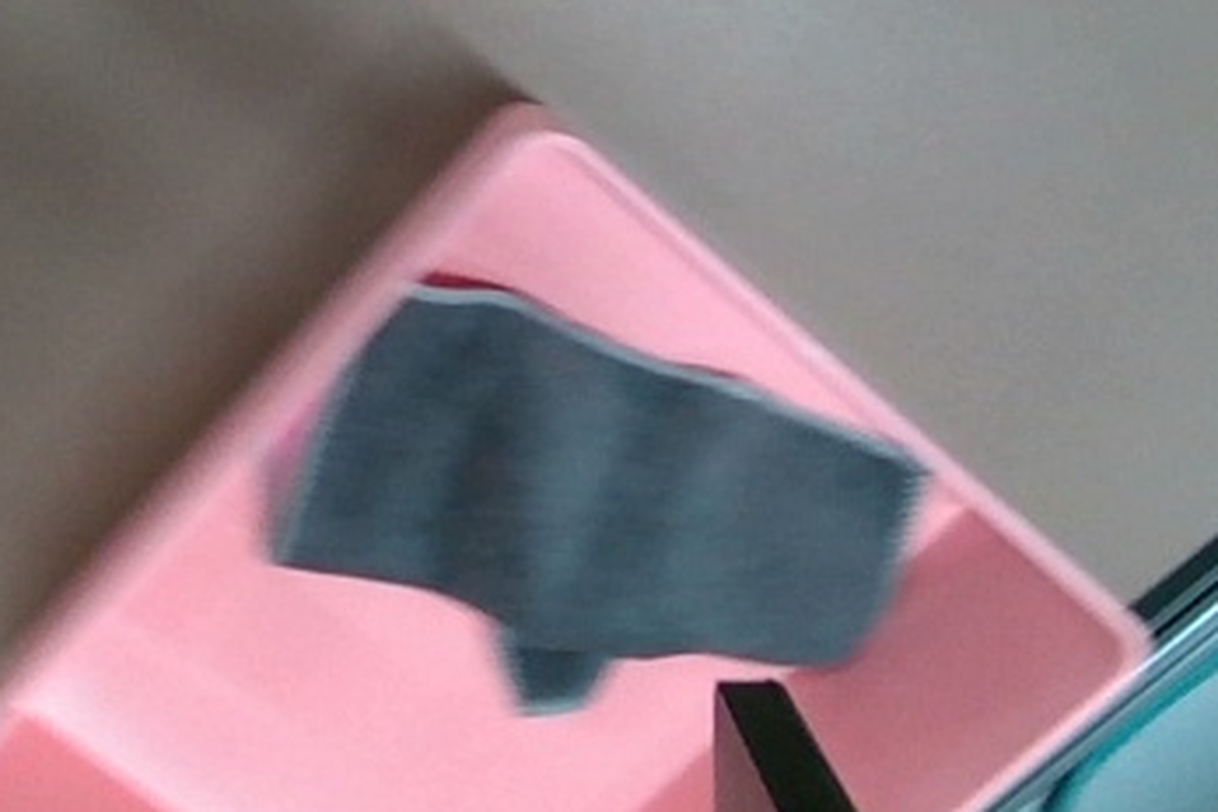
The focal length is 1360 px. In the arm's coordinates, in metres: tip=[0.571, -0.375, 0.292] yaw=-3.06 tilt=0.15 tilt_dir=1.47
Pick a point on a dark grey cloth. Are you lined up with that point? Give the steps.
Dark grey cloth: at (617, 502)
Where the gripper would land: (393, 154)
Error right in the image ≈ 0.076 m
Error up in the image ≈ -0.121 m
Image right, in the arm's axes = (cos(yaw), sin(yaw)) = (cos(-3.06), sin(-3.06)) = (-0.997, -0.082)
Image up, in the arm's axes = (-sin(yaw), cos(yaw)) = (0.082, -0.997)
Move = error right · image right + error up · image up = 0.076 · (-0.997, -0.082) + (-0.121) · (0.082, -0.997) = (-0.086, 0.114) m
Goal = tip + move = (0.571, -0.375) + (-0.086, 0.114) = (0.485, -0.261) m
Length of the move = √((-0.086)² + 0.114²) = 0.143 m
Lined up (within 0.02 m)? 0.143 ≥ 0.02, so no
